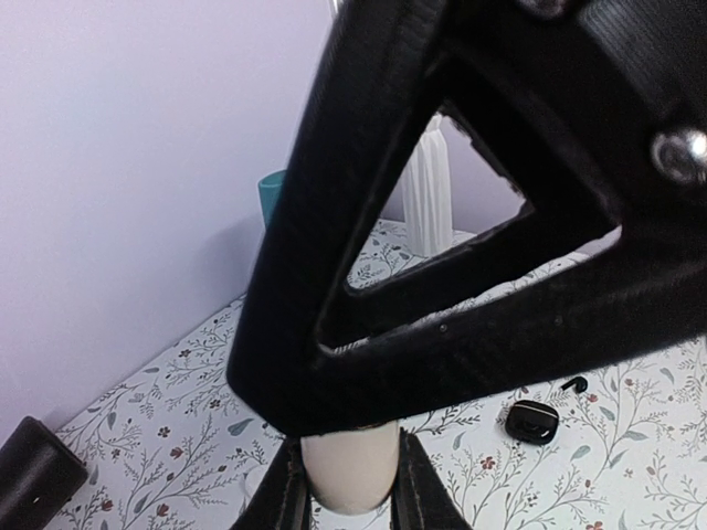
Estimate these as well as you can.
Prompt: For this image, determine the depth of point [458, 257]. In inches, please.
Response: around 3.1 inches

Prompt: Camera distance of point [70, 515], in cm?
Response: around 27.0 centimetres

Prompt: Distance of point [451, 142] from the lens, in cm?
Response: around 68.8 centimetres

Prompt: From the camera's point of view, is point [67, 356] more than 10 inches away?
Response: yes

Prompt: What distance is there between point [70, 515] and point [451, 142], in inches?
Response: around 32.6 inches

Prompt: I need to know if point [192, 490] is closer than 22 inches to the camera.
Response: yes

